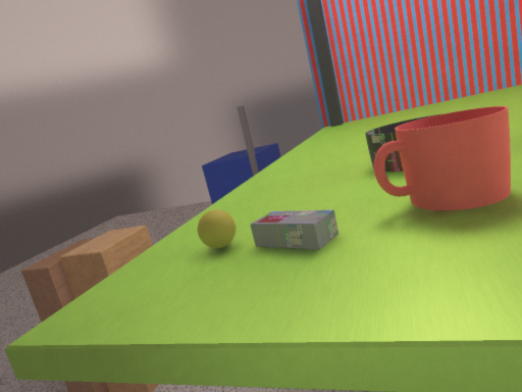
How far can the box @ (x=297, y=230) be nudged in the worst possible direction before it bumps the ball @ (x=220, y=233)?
Approximately 0.024 m.
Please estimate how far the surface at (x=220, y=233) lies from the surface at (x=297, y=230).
Approximately 0.083 m.
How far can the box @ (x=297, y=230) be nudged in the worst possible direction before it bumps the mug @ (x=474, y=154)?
Approximately 0.056 m.
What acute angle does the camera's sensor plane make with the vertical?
Approximately 12°.
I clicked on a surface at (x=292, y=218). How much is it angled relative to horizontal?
Approximately 1°.
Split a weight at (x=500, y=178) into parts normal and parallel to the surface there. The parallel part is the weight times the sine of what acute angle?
Approximately 85°.
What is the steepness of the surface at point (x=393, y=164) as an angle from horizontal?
Approximately 85°.
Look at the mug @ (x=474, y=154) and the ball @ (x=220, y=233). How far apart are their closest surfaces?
Approximately 0.147 m.
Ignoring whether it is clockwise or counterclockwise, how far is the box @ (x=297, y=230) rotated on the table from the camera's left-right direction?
Approximately 38°.
